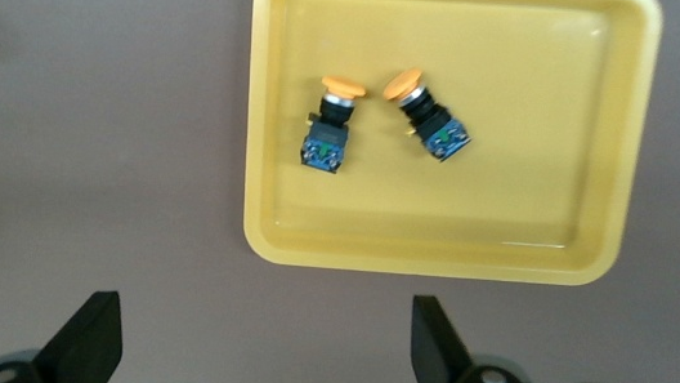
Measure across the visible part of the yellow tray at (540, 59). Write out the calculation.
Physical span ~ 32.9 cm
Edges: (249, 109), (640, 135)
Span in the image = sqrt((640 - 249)**2 + (135 - 109)**2) = 392 px
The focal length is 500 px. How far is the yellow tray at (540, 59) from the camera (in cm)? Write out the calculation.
Distance = focal length * physical span / span in the image = 500 * 32.9 / 392 = 42.0 cm
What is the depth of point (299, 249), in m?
0.448
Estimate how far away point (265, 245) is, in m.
0.445
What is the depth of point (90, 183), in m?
0.474
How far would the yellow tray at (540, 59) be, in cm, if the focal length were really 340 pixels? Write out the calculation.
Distance = focal length * physical span / span in the image = 340 * 32.9 / 392 = 28.5 cm
